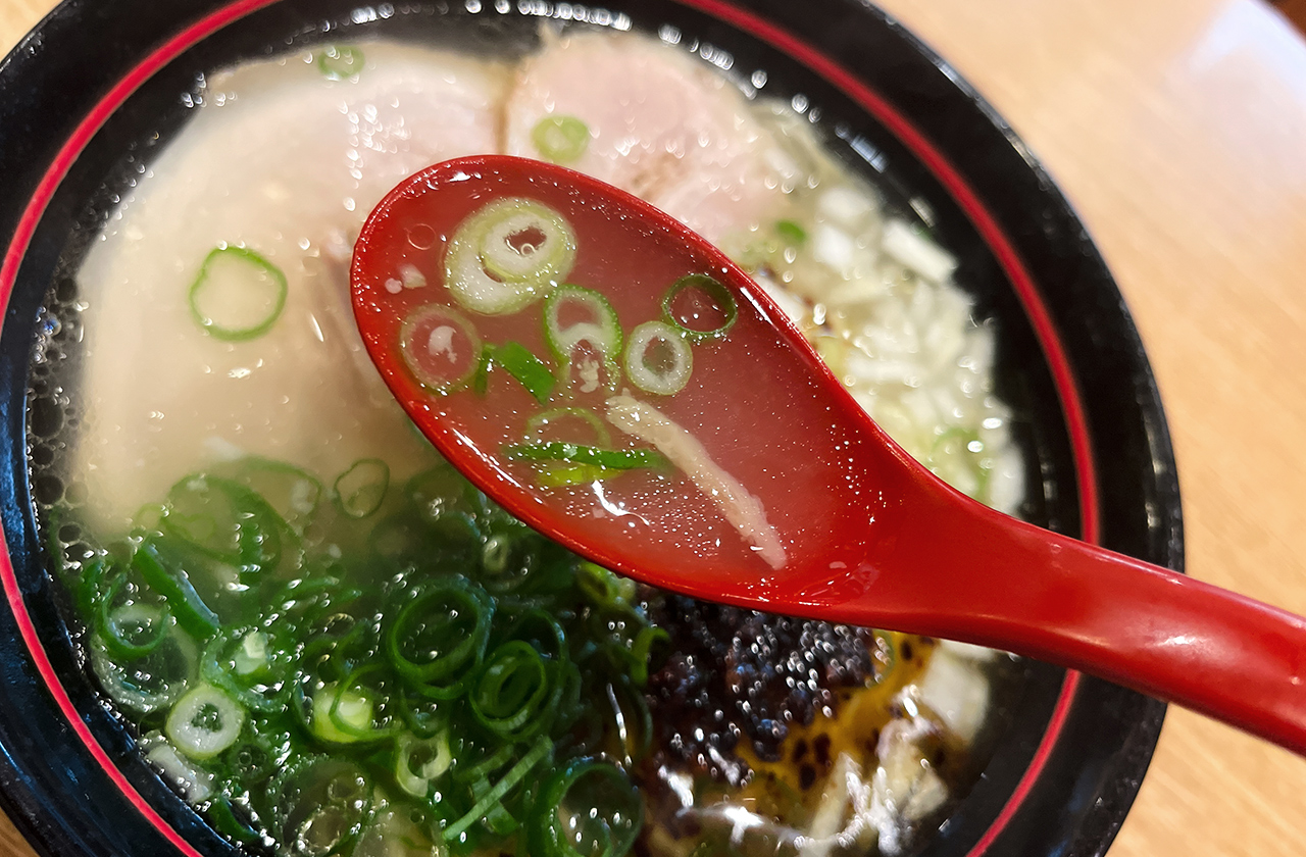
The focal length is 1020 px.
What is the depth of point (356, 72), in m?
0.190
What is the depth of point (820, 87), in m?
0.201
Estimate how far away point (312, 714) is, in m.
0.152
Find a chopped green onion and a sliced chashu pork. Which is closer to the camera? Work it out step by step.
Chopped green onion: pixel (586, 455), depth ≈ 13.8 cm
Sliced chashu pork: pixel (290, 215), depth ≈ 17.7 cm
Depths: 13.8 < 17.7
Closer: chopped green onion
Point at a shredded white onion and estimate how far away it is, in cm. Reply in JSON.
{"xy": [700, 473], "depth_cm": 14.1}
